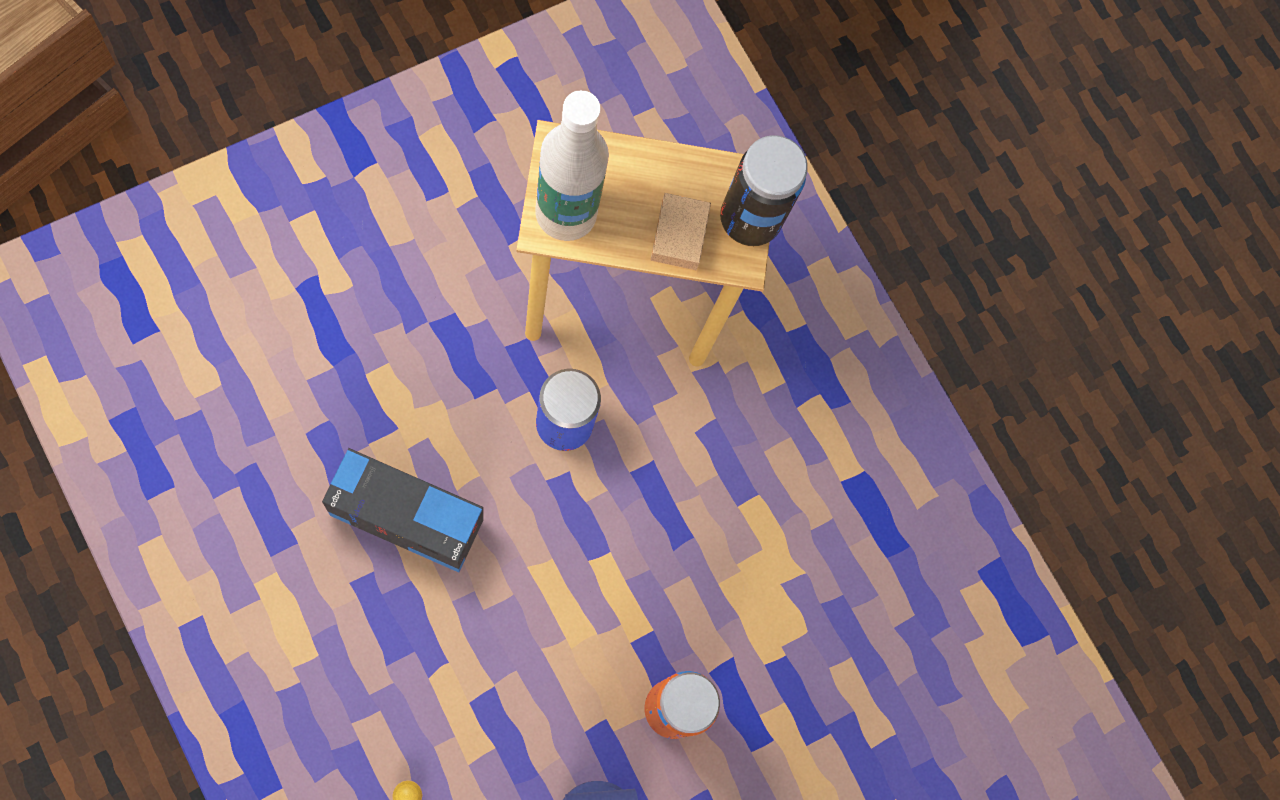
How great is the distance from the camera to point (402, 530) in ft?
5.099

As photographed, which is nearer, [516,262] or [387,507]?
[387,507]

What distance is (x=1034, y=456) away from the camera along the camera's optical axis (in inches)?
99.28

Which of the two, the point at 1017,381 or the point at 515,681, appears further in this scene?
the point at 1017,381

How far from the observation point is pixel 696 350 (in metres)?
1.677

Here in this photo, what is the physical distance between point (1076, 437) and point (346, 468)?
4.730 feet

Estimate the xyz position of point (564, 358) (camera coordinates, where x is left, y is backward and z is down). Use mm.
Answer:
(88, -1712, -48)

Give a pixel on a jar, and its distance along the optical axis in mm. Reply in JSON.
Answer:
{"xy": [682, 705], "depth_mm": 1485}

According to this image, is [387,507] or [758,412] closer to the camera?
[387,507]

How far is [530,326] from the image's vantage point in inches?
65.46

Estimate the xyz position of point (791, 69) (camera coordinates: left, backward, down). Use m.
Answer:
(-0.273, -2.656, -0.596)

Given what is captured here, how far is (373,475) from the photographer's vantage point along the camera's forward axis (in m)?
1.565

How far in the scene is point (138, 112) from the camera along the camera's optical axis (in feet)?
8.229

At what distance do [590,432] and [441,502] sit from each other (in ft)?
0.635

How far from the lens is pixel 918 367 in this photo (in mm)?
1755

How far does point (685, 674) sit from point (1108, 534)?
1.256 meters

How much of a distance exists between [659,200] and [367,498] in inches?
17.51

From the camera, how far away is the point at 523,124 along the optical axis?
177.9 cm
